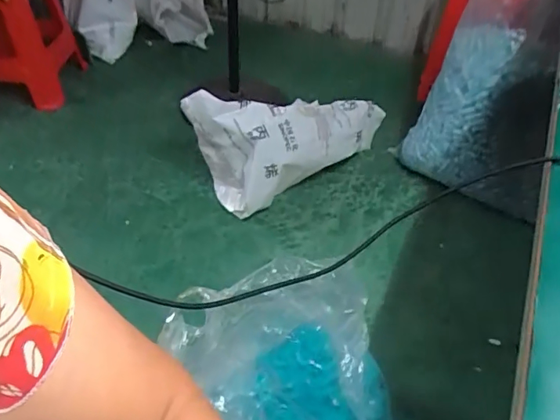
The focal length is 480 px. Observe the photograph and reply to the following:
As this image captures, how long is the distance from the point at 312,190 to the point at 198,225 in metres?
0.449

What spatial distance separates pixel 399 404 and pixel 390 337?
18.4 centimetres

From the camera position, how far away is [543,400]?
34.1cm

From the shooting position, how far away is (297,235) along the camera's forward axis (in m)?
1.549

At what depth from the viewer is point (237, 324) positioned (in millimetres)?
850

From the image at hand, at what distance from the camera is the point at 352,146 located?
1831mm

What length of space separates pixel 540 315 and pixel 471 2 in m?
1.117

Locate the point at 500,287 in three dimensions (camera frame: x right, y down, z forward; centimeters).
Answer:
(63.2, 22.4, 137.4)

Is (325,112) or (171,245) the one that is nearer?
(171,245)

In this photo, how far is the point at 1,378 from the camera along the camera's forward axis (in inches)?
8.52

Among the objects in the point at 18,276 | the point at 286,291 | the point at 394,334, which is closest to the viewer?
the point at 18,276

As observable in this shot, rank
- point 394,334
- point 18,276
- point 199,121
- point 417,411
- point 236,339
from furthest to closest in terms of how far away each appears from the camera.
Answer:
point 199,121, point 394,334, point 417,411, point 236,339, point 18,276

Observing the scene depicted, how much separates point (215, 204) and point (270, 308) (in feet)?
2.936

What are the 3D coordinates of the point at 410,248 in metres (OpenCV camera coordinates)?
(0.406, 0.118, 1.484)

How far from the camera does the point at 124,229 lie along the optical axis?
1.649 metres

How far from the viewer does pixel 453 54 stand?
1.352 meters

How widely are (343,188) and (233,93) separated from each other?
0.892m

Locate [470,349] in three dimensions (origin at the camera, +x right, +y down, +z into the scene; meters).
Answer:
(0.490, 0.358, 1.230)

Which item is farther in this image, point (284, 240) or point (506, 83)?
point (284, 240)

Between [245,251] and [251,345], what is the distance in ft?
1.939

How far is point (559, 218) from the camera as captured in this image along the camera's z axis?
46.7cm

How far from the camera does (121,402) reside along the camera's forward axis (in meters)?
0.269

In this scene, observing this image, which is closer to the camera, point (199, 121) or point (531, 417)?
point (531, 417)
